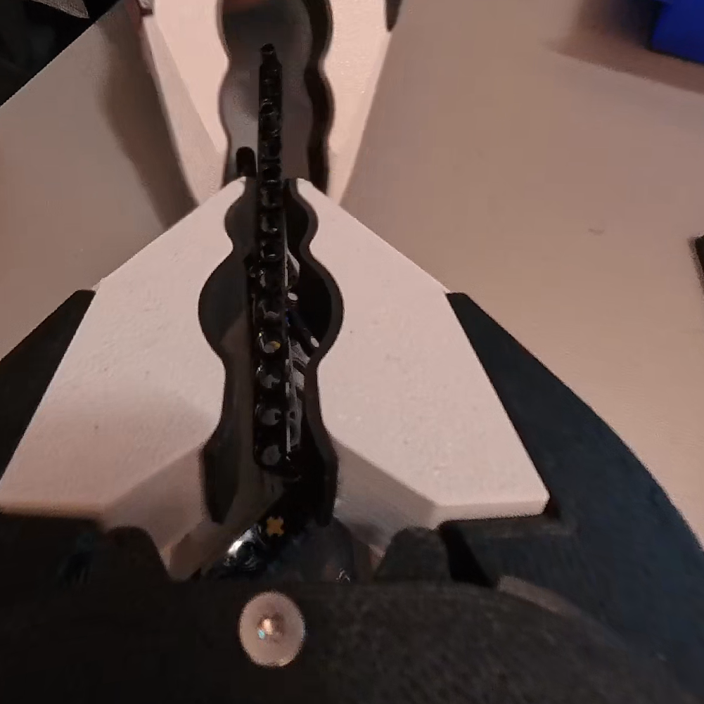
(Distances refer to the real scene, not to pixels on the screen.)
Prompt: Distance between pixel (197, 79) and pixel (692, 224) please
Reply in plain English.
Response: Approximately 0.182 meters.

Prompt: What distance separates pixel (562, 247) from the camera? Reply in plain English.
Response: Approximately 0.214 meters.

Prompt: Tell me which of pixel (357, 228) and pixel (686, 344) is more distant from the lens. Reply in plain English.
Response: pixel (686, 344)

Prompt: How far back from the lens is pixel (596, 402)? Reply in plain English.
Response: Roughly 0.199 meters.

Prompt: For pixel (197, 79) and pixel (487, 167), which is farther from the camera? Reply in plain English.
Response: I'd go with pixel (487, 167).

Prompt: At what distance from the camera does pixel (692, 224) appear? Reply in plain English.
Response: That's 0.218 meters.

Prompt: Pixel (487, 167) is how far from pixel (357, 228)? Reply in plain English.
Response: I'd say 0.133 meters.

